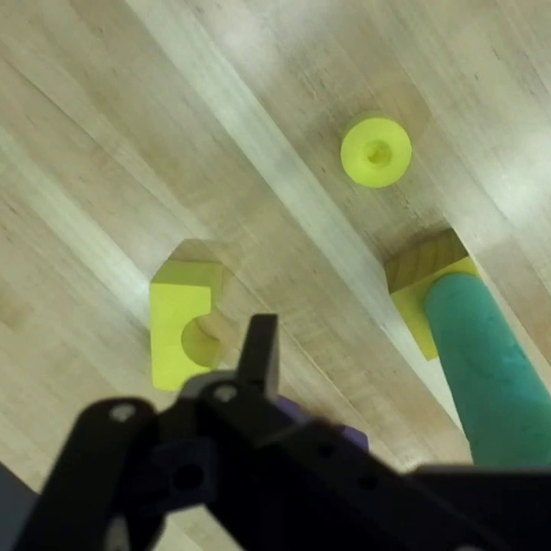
What's the as-the-crow-flies distance from the green cylinder seen at (516,427) to the yellow block seen at (438,259)?
(a) 30.3 centimeters (b) 14.3 centimeters
-> b
In the real world, how wide is the thick yellow disc?
(a) 1.7 centimeters (b) 3.8 centimeters (c) 1.1 centimeters (d) 2.5 centimeters
-> b
How far from the camera would you say the thick yellow disc is?
(a) 30.5 centimeters (b) 44.7 centimeters
-> a
